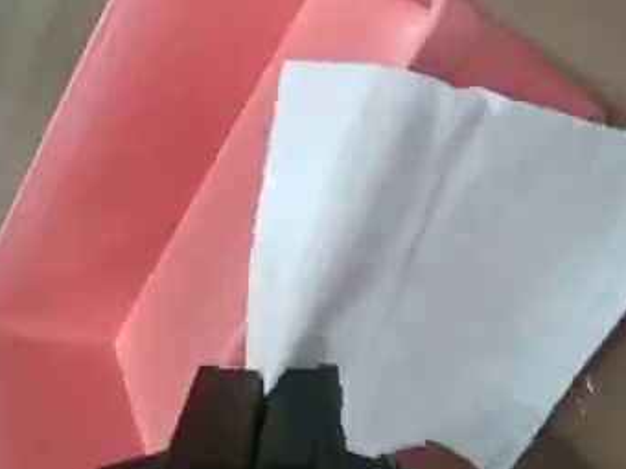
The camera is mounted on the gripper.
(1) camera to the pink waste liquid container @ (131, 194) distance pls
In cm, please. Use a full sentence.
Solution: From where the picture was taken, the pink waste liquid container @ (131, 194) is about 43.8 centimeters away.
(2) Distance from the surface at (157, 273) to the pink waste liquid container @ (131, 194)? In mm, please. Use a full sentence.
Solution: The real-world distance between the pink waste liquid container @ (131, 194) and the surface at (157, 273) is approximately 62 millimeters.
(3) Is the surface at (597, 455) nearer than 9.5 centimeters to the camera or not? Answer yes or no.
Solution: no
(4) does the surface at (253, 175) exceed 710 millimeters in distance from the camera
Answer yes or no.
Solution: no
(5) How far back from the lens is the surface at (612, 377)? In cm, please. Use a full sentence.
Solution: From the lens, the surface at (612, 377) is about 22.6 centimeters away.
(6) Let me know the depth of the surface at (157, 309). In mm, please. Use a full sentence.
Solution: The surface at (157, 309) is at a depth of 461 millimeters.
